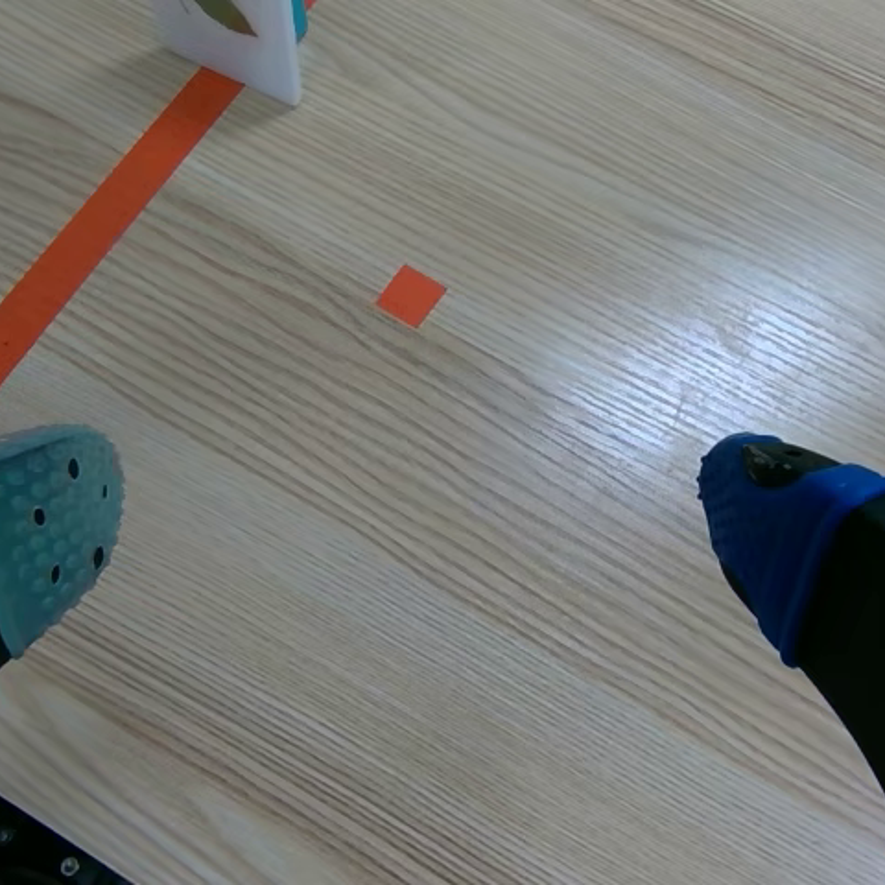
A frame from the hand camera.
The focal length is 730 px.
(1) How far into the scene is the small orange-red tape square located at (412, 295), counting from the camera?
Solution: In this image, the depth of the small orange-red tape square located at (412, 295) is roughly 27.5 centimetres.
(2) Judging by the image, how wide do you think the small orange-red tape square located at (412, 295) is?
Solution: For the small orange-red tape square located at (412, 295), the width is 1.9 centimetres.
